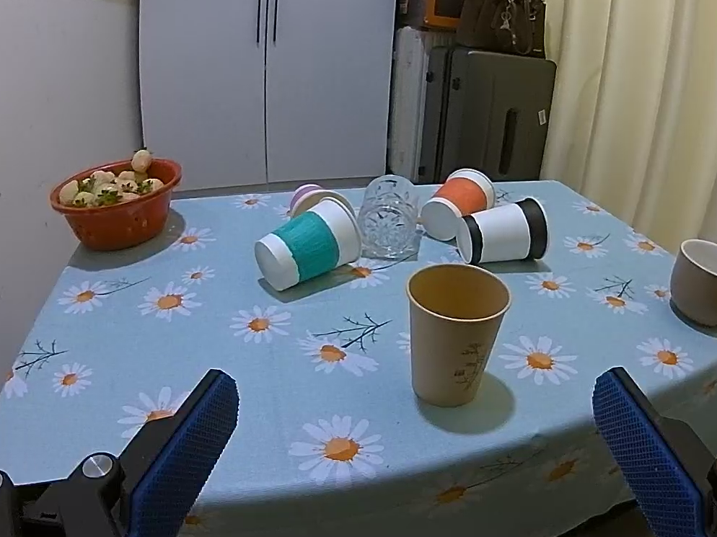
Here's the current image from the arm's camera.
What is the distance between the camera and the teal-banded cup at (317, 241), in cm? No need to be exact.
Somewhere near 42 centimetres.
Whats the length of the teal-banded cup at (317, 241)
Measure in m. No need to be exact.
Looks like 0.11 metres.
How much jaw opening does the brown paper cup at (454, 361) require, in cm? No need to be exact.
About 6 centimetres.
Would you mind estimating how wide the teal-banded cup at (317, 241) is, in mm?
Somewhere near 62 millimetres.
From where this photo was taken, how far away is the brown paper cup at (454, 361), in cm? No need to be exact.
29 centimetres or so.
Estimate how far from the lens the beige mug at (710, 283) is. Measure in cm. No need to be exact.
Roughly 39 centimetres from the viewpoint.
